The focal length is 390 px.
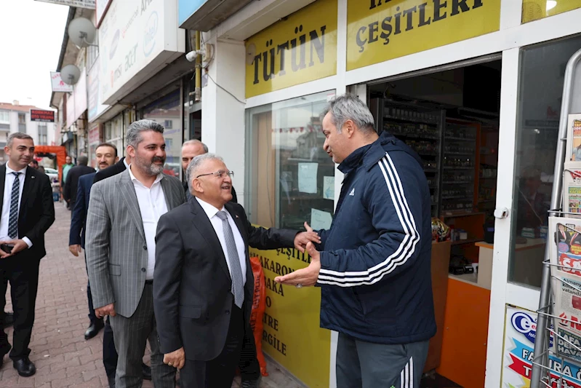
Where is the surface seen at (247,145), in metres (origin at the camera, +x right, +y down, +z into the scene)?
(-0.49, -0.54, 4.46)

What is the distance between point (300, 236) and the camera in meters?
2.56

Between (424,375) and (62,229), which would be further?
(62,229)

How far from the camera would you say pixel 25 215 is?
372 cm

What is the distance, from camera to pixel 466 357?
347cm

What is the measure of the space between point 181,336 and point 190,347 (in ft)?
0.26

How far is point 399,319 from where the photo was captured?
1.83m

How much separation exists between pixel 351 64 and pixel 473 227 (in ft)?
13.5

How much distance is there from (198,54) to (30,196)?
7.50 feet

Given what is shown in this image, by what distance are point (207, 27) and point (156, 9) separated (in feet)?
3.86

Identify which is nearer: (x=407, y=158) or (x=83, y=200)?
(x=407, y=158)

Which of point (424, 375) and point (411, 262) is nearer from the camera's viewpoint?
point (411, 262)

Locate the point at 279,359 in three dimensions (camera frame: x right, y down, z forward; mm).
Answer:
(-109, 1646, 3934)

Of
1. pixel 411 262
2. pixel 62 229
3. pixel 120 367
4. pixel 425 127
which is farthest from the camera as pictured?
pixel 62 229

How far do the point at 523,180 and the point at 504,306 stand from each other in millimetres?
636

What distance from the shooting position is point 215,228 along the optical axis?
2.32 metres

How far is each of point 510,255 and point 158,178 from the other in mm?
2316

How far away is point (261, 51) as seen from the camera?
13.6 ft

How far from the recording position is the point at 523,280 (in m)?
1.93

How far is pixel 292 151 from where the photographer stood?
3832 millimetres

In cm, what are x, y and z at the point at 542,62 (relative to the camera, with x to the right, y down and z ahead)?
(116, -60, 181)

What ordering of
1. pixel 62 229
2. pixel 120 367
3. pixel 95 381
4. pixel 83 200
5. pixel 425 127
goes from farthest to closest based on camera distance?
1. pixel 62 229
2. pixel 425 127
3. pixel 83 200
4. pixel 95 381
5. pixel 120 367

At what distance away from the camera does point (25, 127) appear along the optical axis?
6444 cm
